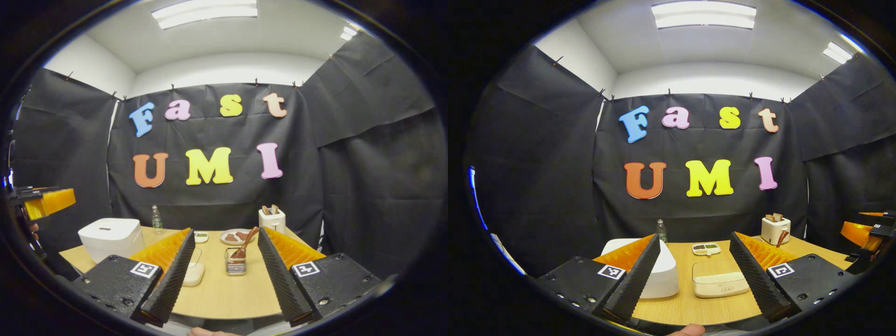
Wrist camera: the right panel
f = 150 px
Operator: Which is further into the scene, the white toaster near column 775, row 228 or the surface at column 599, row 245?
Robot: surface at column 599, row 245
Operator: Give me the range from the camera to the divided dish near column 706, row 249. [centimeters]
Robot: 66.8
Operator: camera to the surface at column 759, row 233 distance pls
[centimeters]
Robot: 84.6
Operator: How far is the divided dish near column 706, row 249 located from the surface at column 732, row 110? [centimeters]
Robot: 115.1
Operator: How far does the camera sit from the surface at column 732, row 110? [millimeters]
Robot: 1070
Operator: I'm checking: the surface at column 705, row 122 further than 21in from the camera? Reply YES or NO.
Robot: YES
